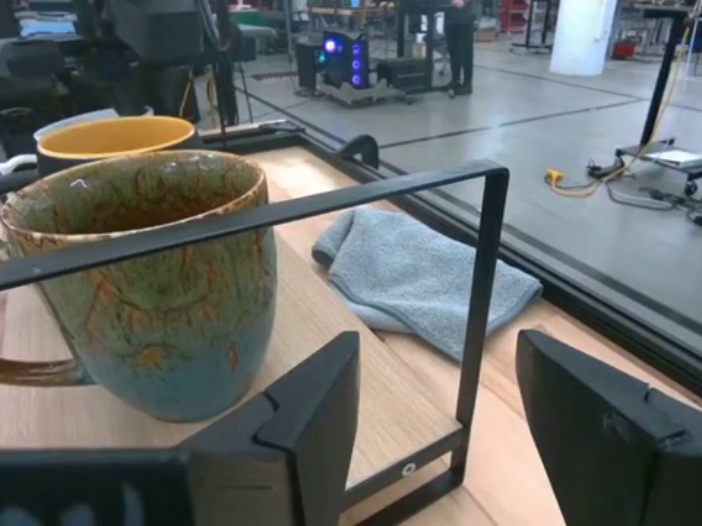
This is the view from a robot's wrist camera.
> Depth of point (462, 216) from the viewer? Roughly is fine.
20in
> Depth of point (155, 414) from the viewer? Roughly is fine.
9in
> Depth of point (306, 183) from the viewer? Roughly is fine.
25in
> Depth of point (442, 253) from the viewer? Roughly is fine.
17in
